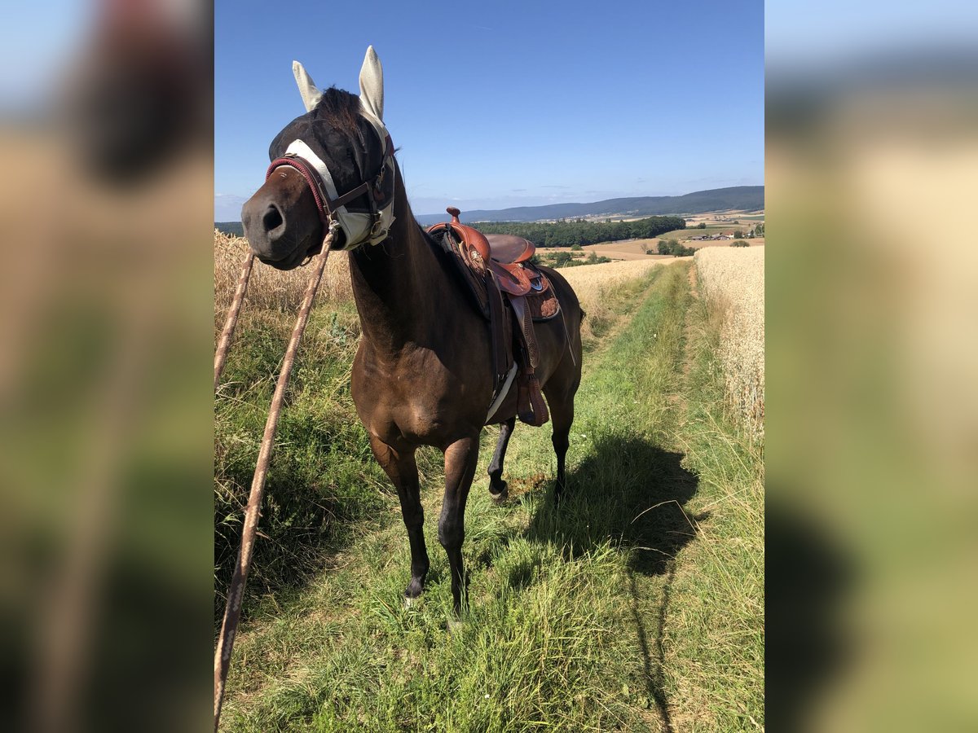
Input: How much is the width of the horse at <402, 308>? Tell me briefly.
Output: About 0.68 metres across.
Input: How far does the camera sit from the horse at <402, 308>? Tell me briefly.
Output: Depth: 2.02 metres.
